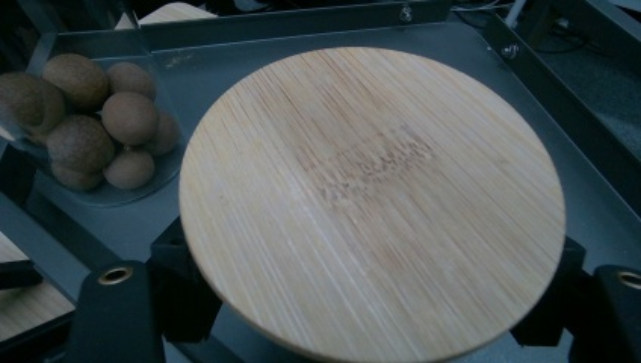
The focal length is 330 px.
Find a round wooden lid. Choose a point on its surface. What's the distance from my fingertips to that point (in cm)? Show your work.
Where the fingertips would meet: pixel (345, 200), depth ≈ 11.2 cm
Round wooden lid: pixel (371, 197), depth ≈ 5.5 cm
Forward = object depth - fingertip depth = 5.5 - 11.2 = -5.7 cm
Right of the fingertips ≈ 0.0 cm
Down from the fingertips ≈ -0.4 cm
Total distance = sqrt(forward^2 + right^2 + down^2) = sqrt((-5.7)^2 + 0.0^2 + (-0.4)^2) = 5.7 cm
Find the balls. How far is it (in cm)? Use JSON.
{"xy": [130, 118], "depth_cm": 13.4}
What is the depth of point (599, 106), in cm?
130.1
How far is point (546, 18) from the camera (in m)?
0.198
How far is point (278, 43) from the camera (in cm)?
23.4
